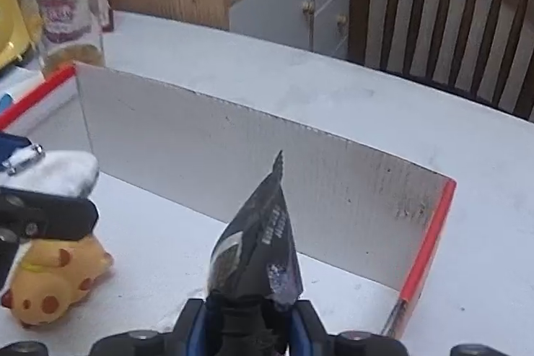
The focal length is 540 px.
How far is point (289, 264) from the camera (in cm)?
13.2
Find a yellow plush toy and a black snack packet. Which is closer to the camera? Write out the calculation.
Yellow plush toy: at (55, 274), depth: about 31.8 cm
Black snack packet: at (255, 280), depth: about 12.4 cm
Depths: 12.4 < 31.8
Closer: black snack packet
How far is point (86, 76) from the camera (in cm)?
37.7
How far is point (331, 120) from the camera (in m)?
0.492
